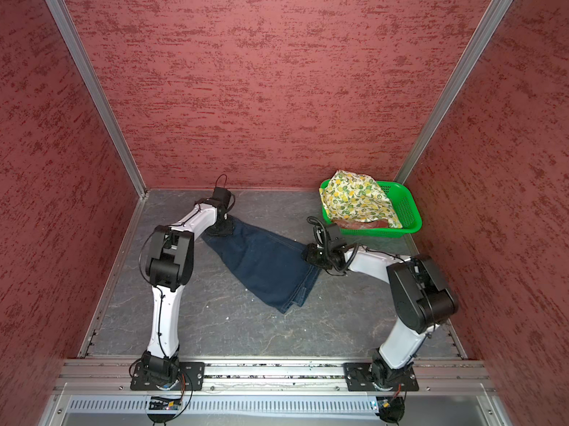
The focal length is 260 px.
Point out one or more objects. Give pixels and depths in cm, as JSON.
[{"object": "slotted cable duct", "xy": [76, 405], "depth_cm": 71.2}, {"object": "yellow floral skirt", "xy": [350, 197], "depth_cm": 114.8}]
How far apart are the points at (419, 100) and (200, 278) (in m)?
1.016
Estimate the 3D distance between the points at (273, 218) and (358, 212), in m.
0.351
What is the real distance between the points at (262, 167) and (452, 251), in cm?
78.1
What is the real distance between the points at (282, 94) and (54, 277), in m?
0.900
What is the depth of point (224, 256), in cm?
97.6
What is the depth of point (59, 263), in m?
0.750
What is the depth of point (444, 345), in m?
0.824
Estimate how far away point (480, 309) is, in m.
0.789
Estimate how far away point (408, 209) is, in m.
1.084
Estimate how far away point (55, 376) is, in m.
0.741
